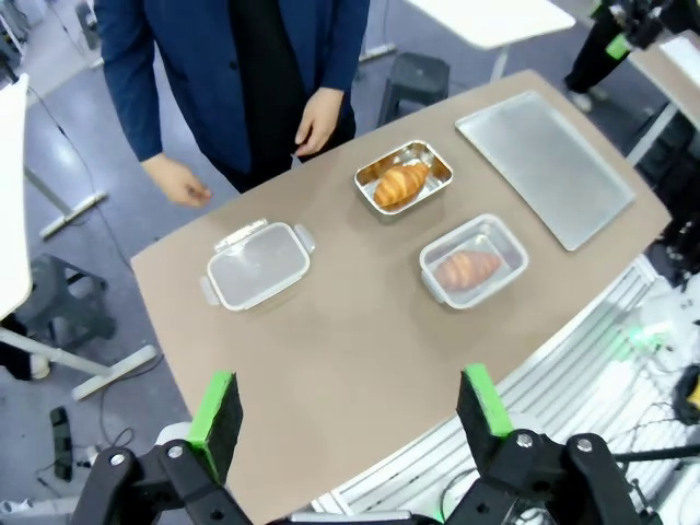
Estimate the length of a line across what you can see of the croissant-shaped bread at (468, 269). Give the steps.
True span ≈ 7.5 cm
Edges: (459, 250), (475, 285)
Span in the image = √((475 - 459)² + (285 - 250)²) = 38 px
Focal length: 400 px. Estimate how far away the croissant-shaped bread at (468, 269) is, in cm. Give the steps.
Depth = focal length · true span / span in the image = 400 · 7.5 / 38 = 78.9 cm
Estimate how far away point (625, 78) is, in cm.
235.7
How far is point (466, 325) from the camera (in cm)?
70.7
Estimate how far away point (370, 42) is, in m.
2.362
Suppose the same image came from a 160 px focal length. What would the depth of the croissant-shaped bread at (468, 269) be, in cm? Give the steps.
Depth = focal length · true span / span in the image = 160 · 7.5 / 38 = 31.6 cm
